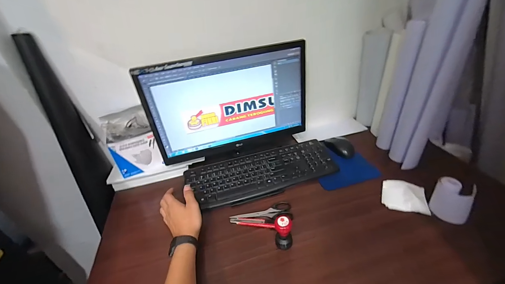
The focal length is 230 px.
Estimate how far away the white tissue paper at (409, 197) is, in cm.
56.4
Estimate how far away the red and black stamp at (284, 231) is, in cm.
47.7
